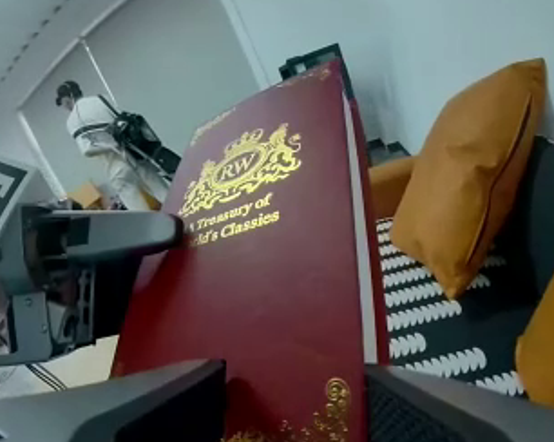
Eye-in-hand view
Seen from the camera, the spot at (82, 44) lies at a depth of 8 ft.
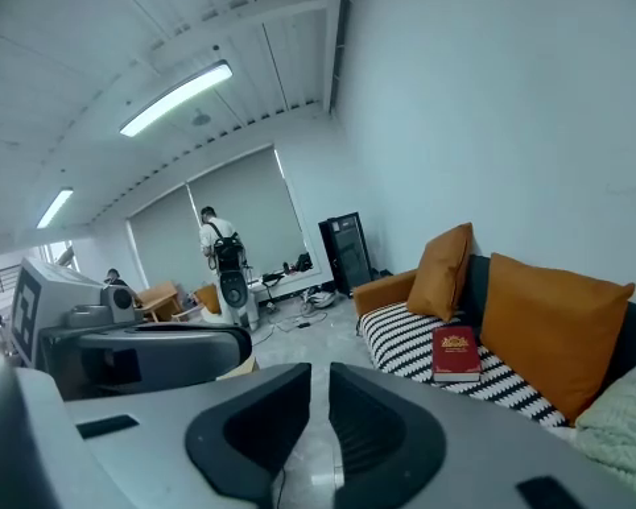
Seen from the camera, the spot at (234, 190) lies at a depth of 10 ft.
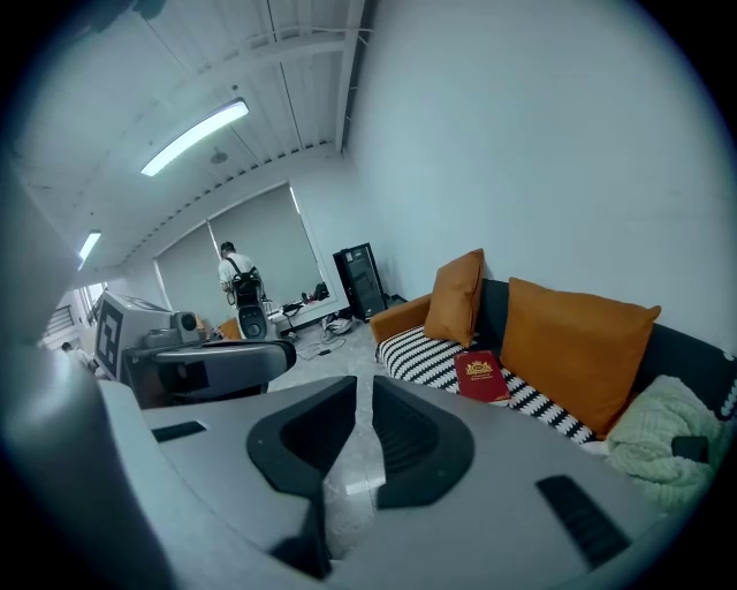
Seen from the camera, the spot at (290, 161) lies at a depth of 8 ft.
